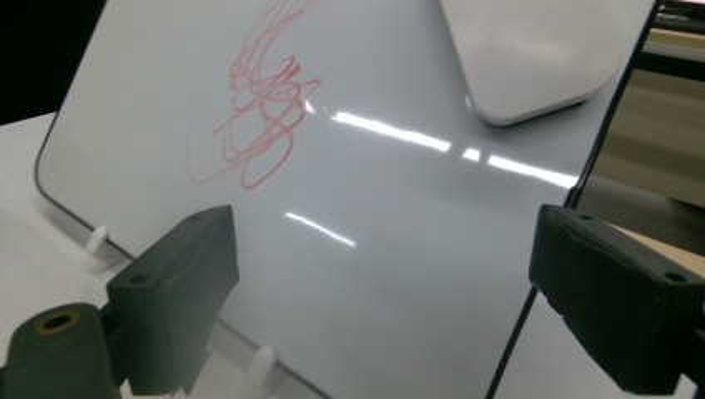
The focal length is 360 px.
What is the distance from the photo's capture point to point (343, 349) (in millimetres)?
188

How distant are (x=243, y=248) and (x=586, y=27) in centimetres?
21.5

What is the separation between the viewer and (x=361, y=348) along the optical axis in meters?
0.18

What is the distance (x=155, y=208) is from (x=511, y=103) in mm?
237

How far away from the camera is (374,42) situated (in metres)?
0.22

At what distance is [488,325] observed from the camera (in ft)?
0.54

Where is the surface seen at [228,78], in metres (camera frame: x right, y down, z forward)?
(-0.087, -0.084, 0.253)

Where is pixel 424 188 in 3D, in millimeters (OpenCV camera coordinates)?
(38, -5, 189)

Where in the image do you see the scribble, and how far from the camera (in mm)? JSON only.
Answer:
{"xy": [261, 117], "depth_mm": 237}

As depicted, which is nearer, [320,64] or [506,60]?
[506,60]

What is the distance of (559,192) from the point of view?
0.17 meters

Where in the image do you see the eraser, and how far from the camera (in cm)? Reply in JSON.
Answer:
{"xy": [531, 57], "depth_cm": 17.0}

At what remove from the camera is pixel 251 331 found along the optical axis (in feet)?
0.69

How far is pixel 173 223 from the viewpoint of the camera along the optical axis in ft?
0.81

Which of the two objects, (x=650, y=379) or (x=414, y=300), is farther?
(x=414, y=300)

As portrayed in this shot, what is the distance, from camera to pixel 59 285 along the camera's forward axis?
0.27m

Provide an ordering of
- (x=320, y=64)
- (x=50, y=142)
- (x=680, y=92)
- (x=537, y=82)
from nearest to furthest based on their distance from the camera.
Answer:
(x=537, y=82) < (x=320, y=64) < (x=50, y=142) < (x=680, y=92)

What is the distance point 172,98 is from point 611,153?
58.25 inches

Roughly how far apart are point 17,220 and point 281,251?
0.28 metres
